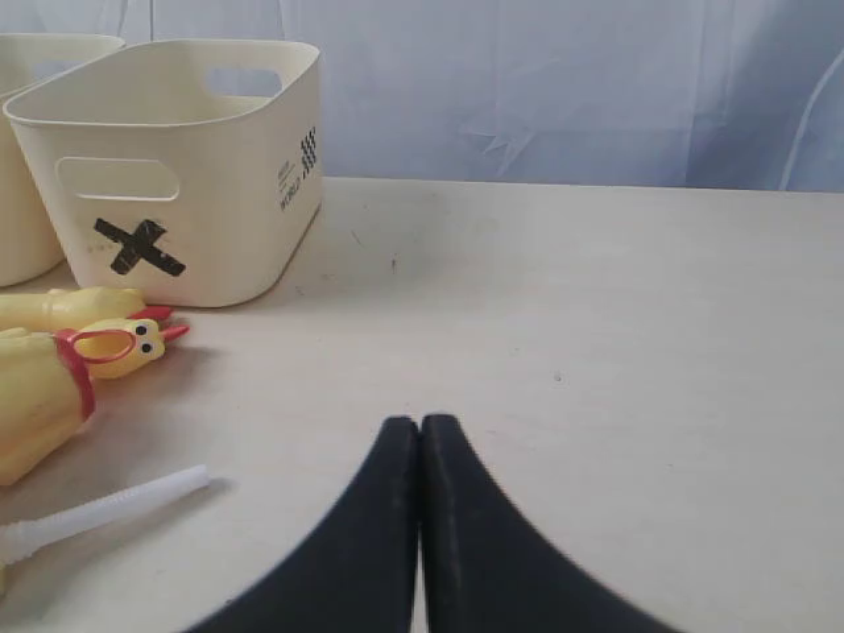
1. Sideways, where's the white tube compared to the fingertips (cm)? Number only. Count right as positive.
-17.9
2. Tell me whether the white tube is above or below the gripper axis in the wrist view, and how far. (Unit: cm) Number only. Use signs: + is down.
13.9
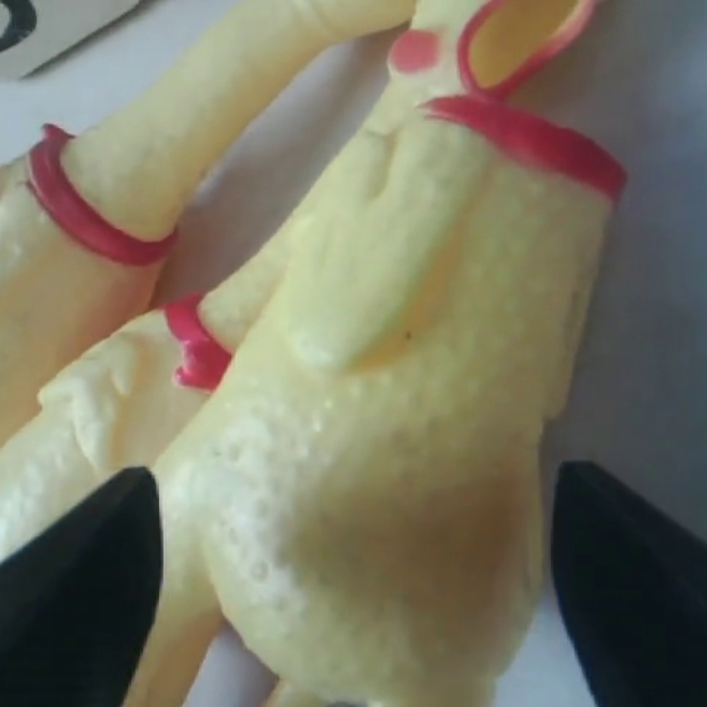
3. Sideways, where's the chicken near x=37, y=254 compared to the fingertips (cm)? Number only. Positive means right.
-9.3
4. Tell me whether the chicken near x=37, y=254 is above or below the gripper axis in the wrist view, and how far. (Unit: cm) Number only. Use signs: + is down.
-1.5
